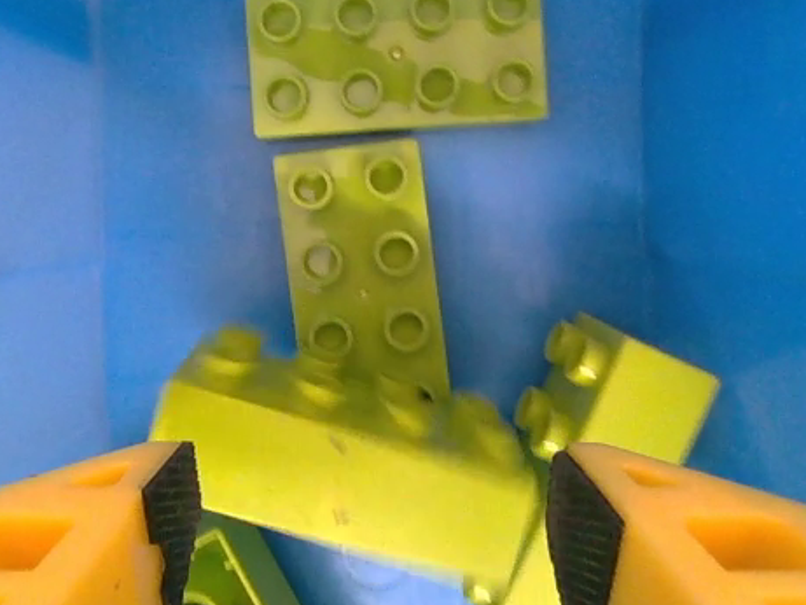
### how far is the bright blue rectangular plastic bin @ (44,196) off the gripper centerline, left or right? Give it in cm. Don't use digits.
Left by six centimetres

### If the end effector should aim straight at the green lego @ (409,53), what in-plane move is needed? Give it in cm. Don't use digits.
Right by one centimetre, up by four centimetres

### how far forward must the claw go to be level with the green lego @ (409,53)
Give it in cm. Don't use digits.
Eight centimetres

### please estimate depth for the bright blue rectangular plastic bin
Give it in cm. Don't use digits.
Thirteen centimetres

